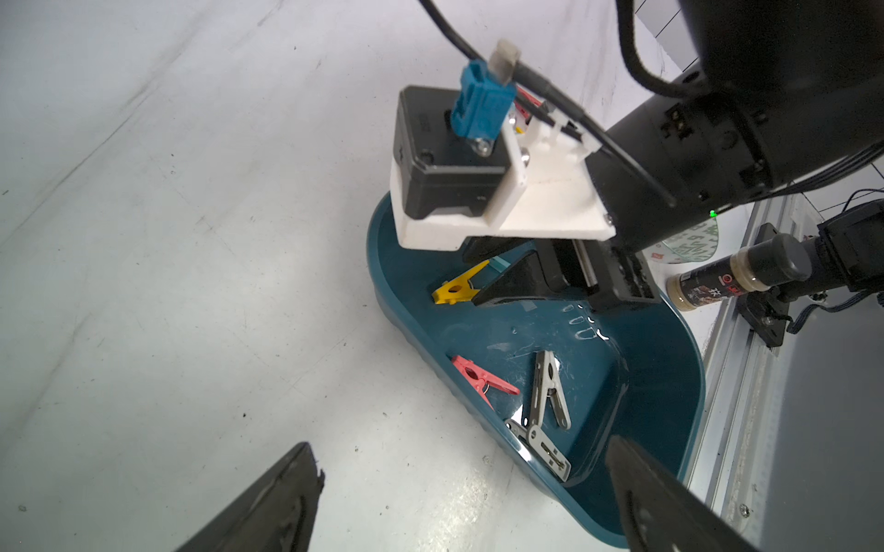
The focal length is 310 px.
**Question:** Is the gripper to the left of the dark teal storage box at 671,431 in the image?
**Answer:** yes

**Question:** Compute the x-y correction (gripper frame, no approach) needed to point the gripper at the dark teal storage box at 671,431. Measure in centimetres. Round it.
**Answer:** right: 15, then down: 10

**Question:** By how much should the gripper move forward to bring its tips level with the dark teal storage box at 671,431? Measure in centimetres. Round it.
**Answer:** 8

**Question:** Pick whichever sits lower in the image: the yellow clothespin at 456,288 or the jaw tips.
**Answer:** the jaw tips

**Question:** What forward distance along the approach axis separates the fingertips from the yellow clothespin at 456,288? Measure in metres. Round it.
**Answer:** 0.14

